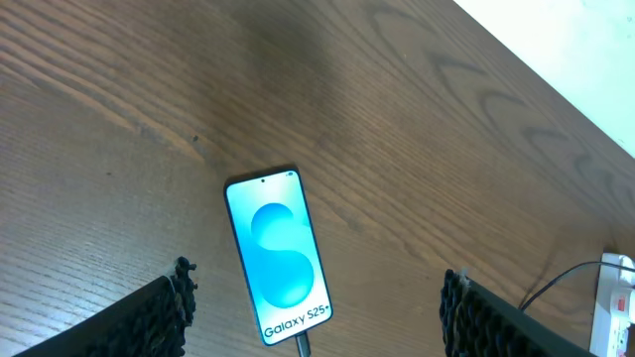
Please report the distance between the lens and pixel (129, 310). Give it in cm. about 7.2cm
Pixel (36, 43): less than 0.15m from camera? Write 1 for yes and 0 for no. 0
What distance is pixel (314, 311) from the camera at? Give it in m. about 0.315m
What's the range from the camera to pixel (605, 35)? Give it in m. about 0.413m
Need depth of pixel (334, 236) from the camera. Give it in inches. about 13.4in
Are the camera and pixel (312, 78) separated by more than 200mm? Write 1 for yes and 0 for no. 1
